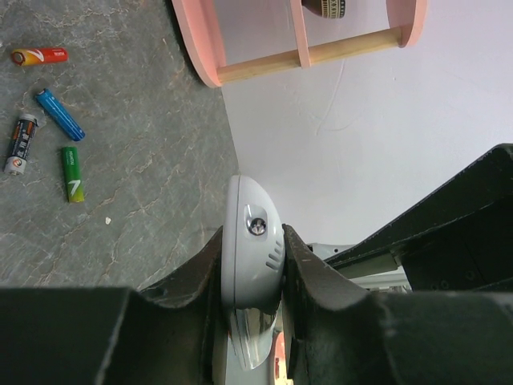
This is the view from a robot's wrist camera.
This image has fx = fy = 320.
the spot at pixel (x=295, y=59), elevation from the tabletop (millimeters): 172
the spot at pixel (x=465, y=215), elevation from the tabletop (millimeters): 252
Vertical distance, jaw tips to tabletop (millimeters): 159
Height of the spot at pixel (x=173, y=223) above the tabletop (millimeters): 0
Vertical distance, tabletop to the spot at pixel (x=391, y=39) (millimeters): 329
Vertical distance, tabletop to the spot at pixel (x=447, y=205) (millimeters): 247
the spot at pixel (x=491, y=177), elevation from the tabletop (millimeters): 263
